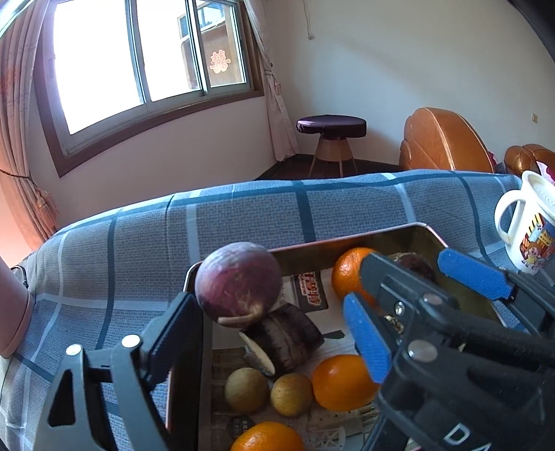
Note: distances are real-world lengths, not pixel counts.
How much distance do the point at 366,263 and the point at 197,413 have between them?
0.454ft

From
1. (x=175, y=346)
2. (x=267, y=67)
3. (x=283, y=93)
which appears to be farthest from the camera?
(x=283, y=93)

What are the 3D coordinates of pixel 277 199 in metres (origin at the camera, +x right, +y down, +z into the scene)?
(0.000, -0.024, 0.202)

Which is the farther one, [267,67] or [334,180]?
[267,67]

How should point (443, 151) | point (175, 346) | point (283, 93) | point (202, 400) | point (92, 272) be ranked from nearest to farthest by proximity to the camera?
point (175, 346)
point (202, 400)
point (92, 272)
point (443, 151)
point (283, 93)

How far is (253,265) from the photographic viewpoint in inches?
4.39

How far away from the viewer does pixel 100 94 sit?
73.1cm

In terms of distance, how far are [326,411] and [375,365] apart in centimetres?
7.6

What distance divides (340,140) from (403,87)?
0.939 m

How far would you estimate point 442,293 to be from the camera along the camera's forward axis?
55 mm

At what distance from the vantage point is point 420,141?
1.177 meters

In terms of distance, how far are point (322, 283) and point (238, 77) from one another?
83.31 inches

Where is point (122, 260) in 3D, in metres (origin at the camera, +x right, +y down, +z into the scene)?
(-0.162, 0.035, 0.192)

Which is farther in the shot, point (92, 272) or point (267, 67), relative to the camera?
point (267, 67)

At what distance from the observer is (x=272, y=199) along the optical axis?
20.2cm

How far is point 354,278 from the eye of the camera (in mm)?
144

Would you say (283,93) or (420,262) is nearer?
(420,262)

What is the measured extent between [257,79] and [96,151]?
1.600 m

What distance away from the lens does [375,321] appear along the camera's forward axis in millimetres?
73

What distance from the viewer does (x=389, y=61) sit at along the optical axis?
1500mm

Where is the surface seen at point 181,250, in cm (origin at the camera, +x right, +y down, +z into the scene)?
(-8.9, 2.3, 19.4)

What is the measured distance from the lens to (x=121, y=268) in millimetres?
189

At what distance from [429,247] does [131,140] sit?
125.1cm
